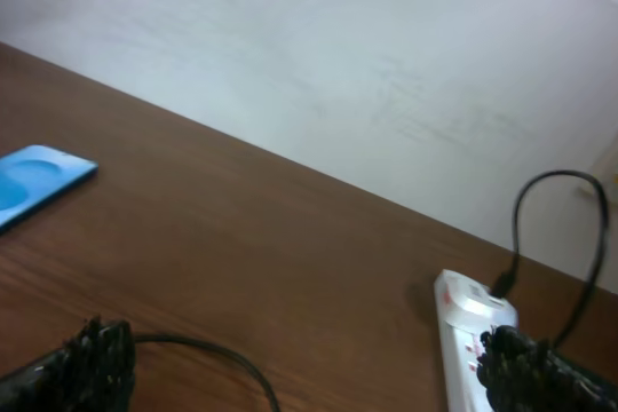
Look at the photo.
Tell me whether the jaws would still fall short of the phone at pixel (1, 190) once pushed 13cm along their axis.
yes
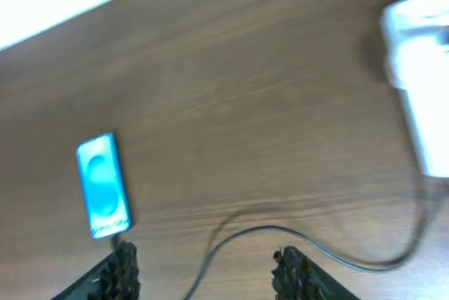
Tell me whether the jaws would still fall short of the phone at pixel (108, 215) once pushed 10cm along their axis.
yes
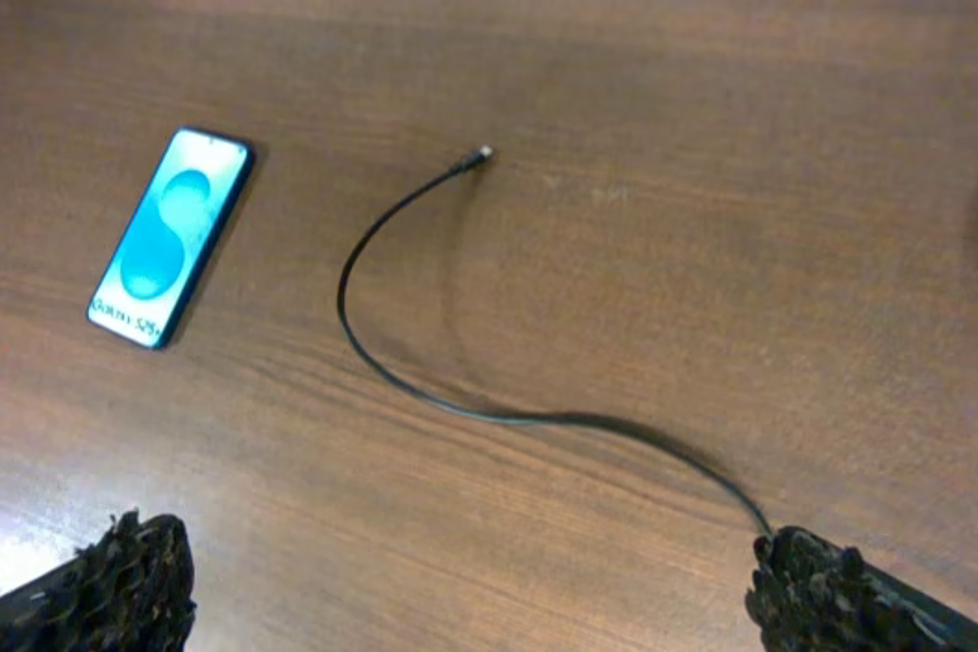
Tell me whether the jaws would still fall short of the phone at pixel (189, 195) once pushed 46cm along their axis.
no
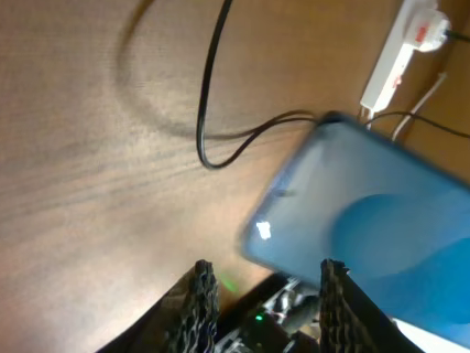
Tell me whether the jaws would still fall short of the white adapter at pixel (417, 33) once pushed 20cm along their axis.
yes
